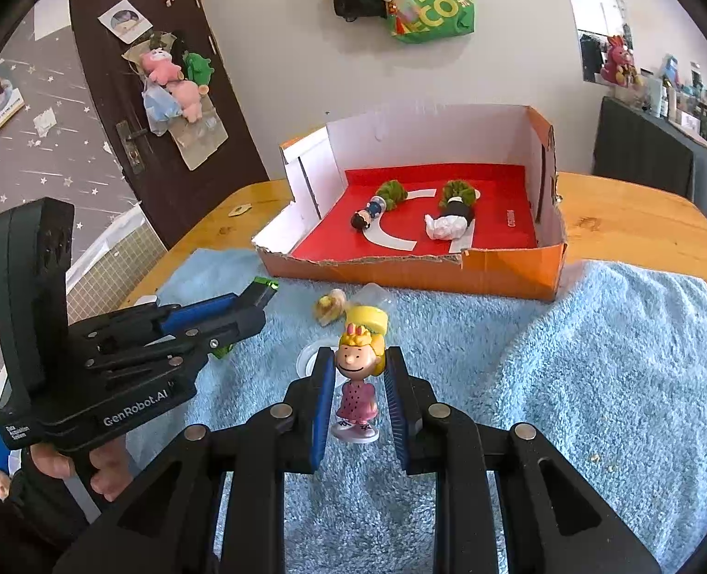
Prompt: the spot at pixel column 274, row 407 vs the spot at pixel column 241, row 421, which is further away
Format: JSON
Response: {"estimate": "spot at pixel column 241, row 421"}

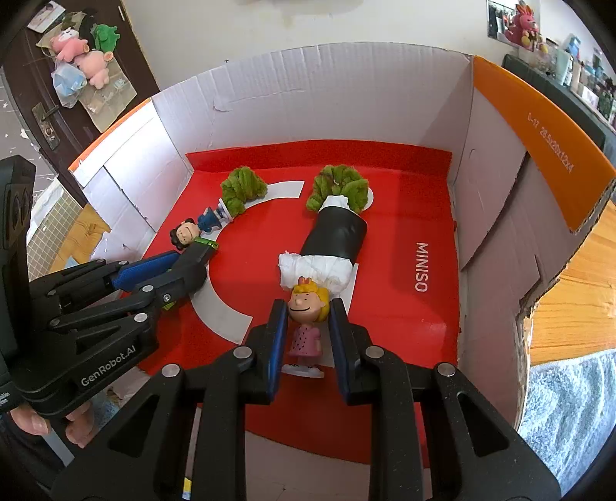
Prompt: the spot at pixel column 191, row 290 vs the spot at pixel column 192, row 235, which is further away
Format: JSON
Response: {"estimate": "spot at pixel column 192, row 235"}

